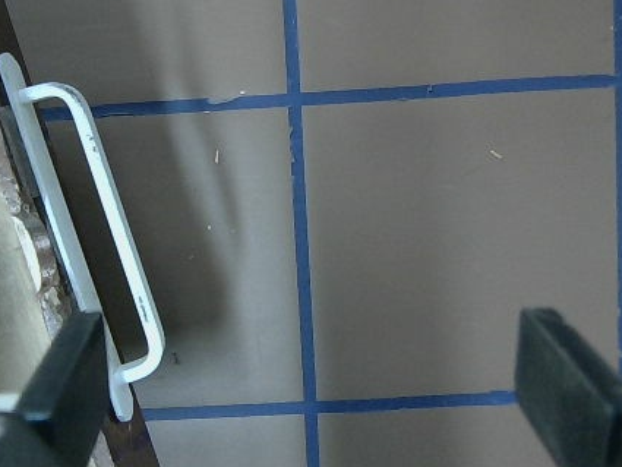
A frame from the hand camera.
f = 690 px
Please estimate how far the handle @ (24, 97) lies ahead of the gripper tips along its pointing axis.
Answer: Looks like 19.8 cm.
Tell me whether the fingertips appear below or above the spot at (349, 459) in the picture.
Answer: The fingertips appear above the spot at (349, 459) in the picture.
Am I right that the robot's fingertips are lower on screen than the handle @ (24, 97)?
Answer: Yes.
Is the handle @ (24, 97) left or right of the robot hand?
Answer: Going by the photo, left.
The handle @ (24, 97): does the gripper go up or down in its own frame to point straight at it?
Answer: The gripper should go up.
